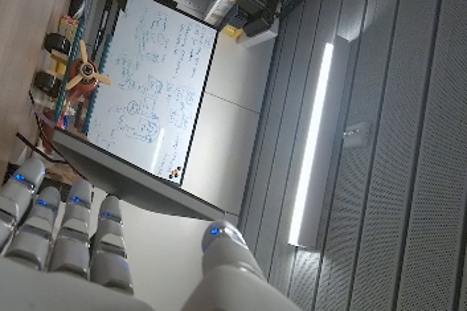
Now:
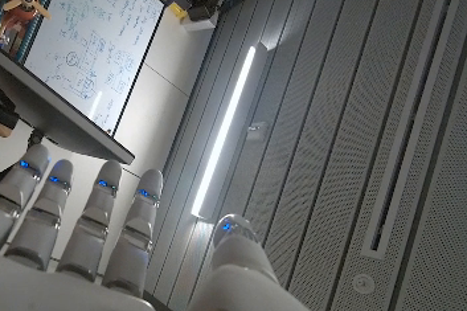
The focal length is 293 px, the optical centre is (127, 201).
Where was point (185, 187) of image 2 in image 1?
[274, 214]
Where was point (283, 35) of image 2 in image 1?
[367, 19]
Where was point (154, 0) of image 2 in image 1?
[205, 29]
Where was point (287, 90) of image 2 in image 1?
[388, 80]
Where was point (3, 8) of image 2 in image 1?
[66, 87]
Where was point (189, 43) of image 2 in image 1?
[250, 59]
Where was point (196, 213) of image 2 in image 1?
[294, 242]
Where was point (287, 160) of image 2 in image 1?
[410, 163]
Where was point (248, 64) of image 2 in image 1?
[326, 62]
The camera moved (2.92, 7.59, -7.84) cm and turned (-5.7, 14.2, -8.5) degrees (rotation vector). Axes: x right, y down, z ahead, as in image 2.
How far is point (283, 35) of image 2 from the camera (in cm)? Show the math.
Match in image 1: (367, 19)
Lens distortion: small, but non-square pixels can throw off triangulation
Depth ≈ 206.7 cm
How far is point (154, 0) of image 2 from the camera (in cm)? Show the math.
Match in image 1: (205, 29)
Lens distortion: small, but non-square pixels can throw off triangulation
Depth ≈ 223.8 cm
